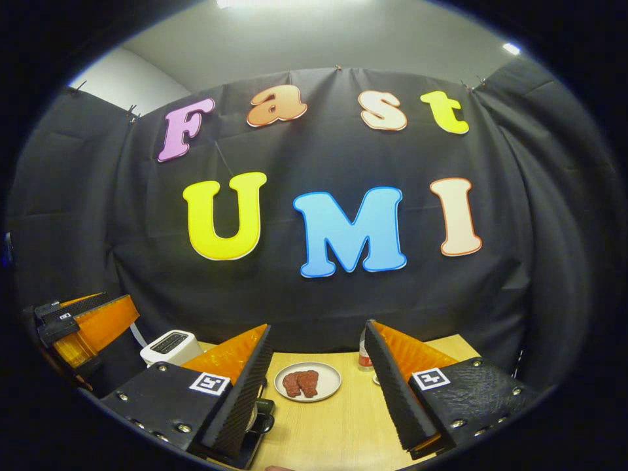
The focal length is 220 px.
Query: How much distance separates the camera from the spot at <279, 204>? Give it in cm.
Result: 67.9 centimeters
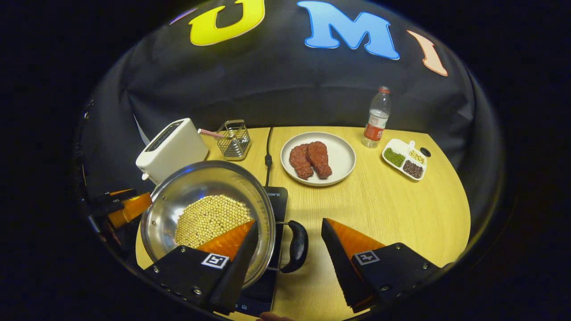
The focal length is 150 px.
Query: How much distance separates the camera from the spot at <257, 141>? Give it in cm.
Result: 50.5 centimeters
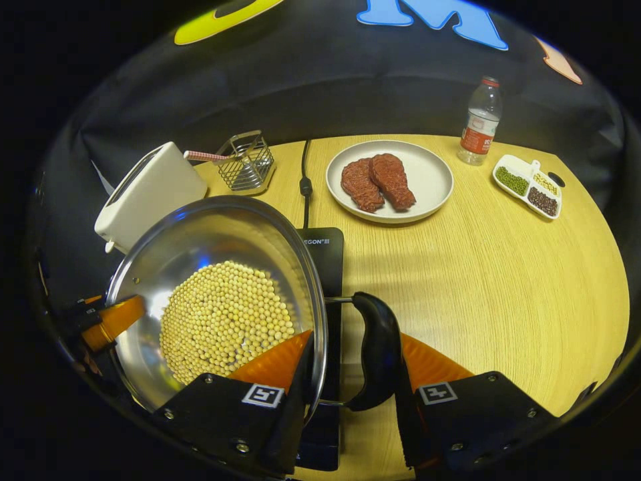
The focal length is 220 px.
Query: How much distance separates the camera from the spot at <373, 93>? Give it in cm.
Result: 34.9 centimeters
